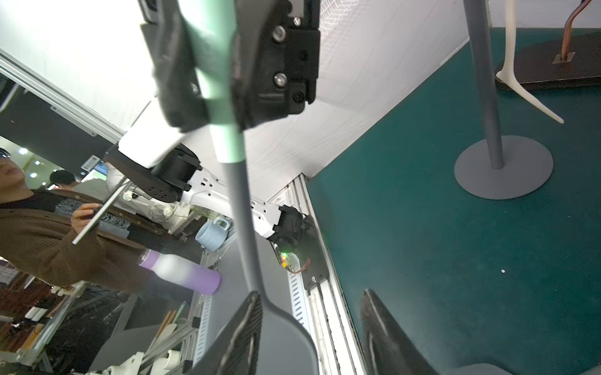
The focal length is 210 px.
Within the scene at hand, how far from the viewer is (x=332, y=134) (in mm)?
736

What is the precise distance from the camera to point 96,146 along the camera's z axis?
0.644m

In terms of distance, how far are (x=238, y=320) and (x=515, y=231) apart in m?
0.448

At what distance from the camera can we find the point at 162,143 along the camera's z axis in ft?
1.092

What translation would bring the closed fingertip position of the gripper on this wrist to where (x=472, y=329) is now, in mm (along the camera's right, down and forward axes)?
(240, 151, 213)

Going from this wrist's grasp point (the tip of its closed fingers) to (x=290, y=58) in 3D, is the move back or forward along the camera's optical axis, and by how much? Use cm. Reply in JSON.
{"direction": "forward", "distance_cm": 3.0}

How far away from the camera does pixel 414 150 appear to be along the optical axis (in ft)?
1.829

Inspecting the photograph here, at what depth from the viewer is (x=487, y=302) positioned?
0.315m

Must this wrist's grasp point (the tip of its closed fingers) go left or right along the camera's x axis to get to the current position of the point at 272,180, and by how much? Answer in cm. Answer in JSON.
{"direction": "left", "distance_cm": 13.1}

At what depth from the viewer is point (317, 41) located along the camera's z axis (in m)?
0.127

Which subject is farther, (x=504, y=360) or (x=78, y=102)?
(x=78, y=102)

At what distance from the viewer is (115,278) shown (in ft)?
3.403

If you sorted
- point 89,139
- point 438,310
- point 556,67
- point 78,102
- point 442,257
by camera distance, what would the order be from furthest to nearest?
1. point 89,139
2. point 78,102
3. point 556,67
4. point 442,257
5. point 438,310

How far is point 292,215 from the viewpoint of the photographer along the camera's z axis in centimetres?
48.7

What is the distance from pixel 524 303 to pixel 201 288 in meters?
0.801

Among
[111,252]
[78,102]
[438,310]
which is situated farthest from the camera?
[111,252]

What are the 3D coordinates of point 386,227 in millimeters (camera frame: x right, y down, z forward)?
(180, 96, 482)

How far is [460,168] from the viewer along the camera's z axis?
452 millimetres

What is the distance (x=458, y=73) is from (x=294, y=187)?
608 mm

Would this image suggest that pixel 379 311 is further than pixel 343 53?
No

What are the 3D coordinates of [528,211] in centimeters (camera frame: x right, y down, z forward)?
(36.3, 4.5, 34.6)

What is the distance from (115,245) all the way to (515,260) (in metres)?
1.487

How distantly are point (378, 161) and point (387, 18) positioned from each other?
0.368 m

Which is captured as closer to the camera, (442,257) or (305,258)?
(442,257)

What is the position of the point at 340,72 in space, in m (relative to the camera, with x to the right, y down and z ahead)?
(0.097, -0.308, 0.635)

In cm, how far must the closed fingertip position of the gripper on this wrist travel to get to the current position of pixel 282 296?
49.9

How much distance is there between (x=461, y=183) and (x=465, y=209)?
2.23 inches
